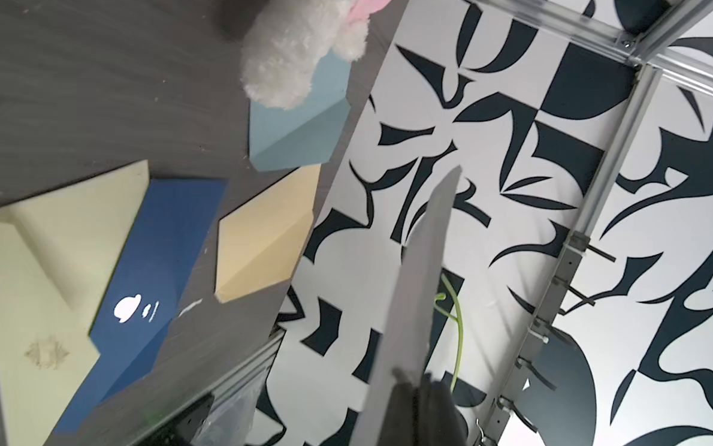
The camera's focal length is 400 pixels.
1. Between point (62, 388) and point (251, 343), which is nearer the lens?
point (62, 388)
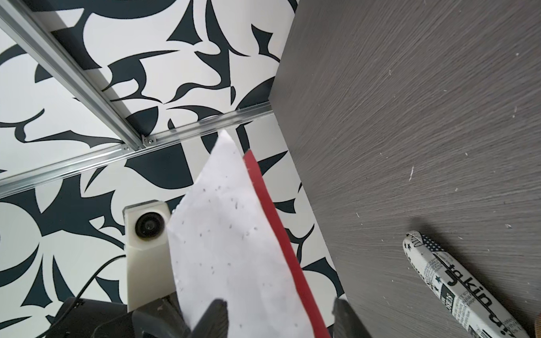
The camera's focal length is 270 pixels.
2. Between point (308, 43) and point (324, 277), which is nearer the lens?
point (308, 43)
